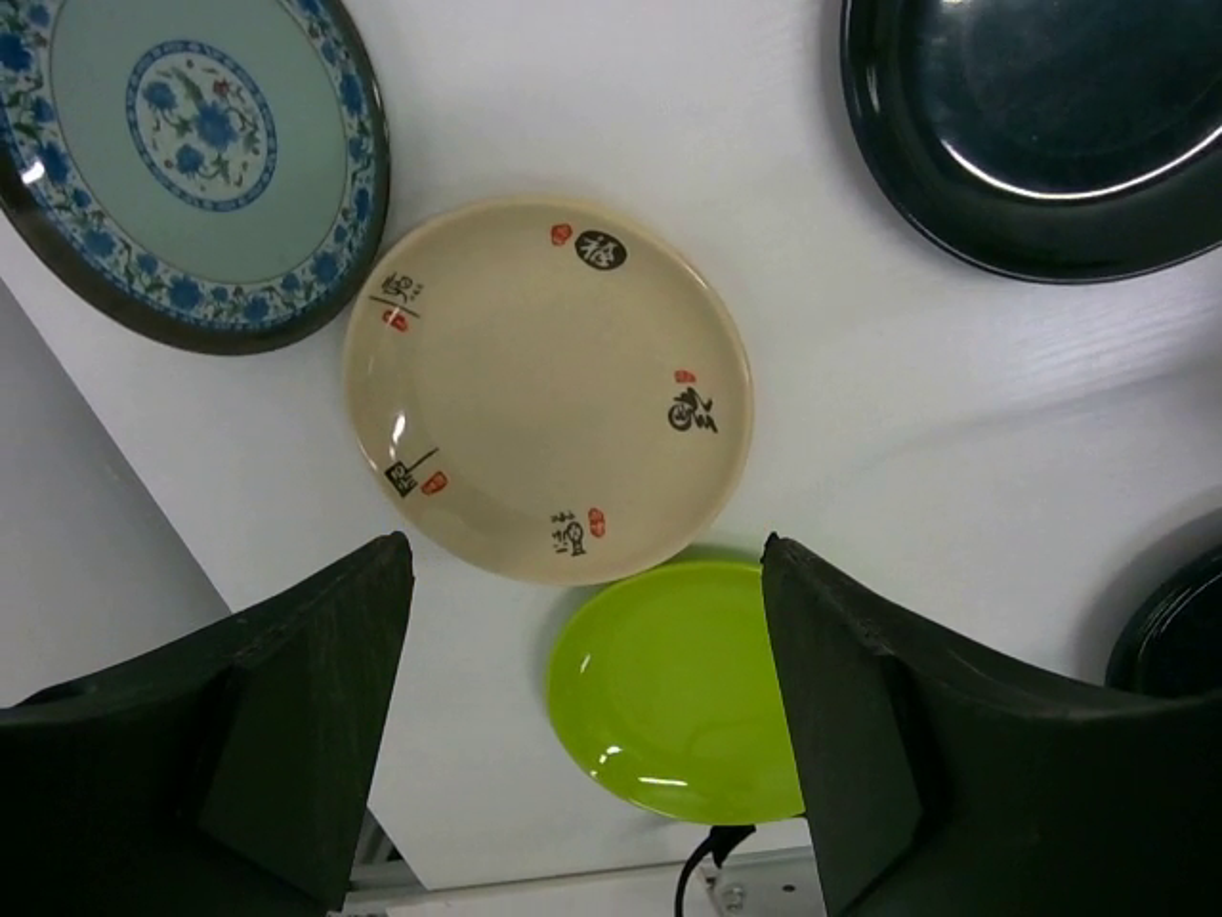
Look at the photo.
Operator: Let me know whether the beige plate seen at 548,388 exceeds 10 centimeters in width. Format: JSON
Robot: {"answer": true}
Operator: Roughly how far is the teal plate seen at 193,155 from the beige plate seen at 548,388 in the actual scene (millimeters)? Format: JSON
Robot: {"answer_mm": 149}
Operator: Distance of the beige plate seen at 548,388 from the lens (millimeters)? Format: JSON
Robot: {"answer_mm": 284}
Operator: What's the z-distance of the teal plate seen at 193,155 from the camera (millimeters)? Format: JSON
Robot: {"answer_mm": 261}
